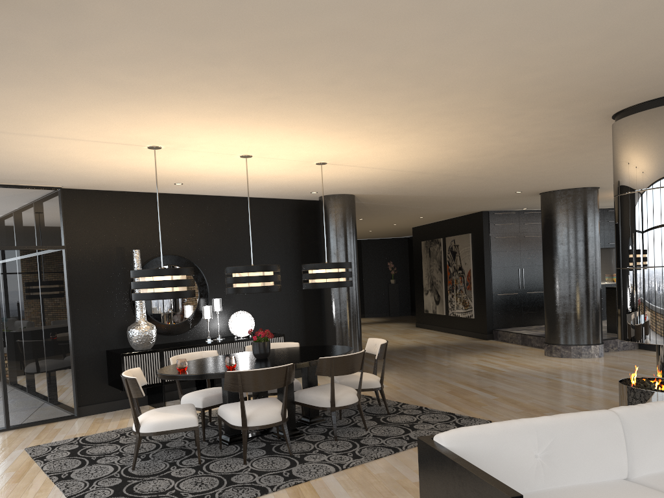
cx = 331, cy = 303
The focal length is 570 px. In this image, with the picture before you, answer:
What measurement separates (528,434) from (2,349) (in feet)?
19.1

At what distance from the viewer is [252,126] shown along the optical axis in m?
4.45

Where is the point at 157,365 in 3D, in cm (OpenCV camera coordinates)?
(-209, 74, 686)

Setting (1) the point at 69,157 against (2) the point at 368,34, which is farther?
(1) the point at 69,157

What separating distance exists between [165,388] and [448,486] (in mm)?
5742

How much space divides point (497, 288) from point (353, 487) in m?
8.83

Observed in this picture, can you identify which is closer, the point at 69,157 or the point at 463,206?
the point at 69,157

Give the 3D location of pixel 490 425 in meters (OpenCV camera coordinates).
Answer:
(0.76, 0.58, 2.73)

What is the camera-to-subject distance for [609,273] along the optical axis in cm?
1370

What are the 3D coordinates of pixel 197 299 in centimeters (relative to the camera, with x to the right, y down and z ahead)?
(-183, -5, 777)

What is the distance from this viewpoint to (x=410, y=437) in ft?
17.3

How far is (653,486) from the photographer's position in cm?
270

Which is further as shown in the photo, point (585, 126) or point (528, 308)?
point (528, 308)

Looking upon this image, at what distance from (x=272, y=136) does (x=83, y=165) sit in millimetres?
2069

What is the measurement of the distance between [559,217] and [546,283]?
3.63 feet

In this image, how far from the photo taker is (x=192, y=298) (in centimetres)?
773

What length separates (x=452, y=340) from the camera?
41.0ft

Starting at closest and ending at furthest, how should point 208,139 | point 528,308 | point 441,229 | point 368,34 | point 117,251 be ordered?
point 368,34 → point 208,139 → point 117,251 → point 528,308 → point 441,229

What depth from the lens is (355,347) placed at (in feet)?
28.2

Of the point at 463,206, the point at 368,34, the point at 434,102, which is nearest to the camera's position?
the point at 368,34

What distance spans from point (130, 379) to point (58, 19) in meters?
2.87

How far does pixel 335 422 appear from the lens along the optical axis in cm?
531

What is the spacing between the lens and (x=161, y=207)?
7.47 meters
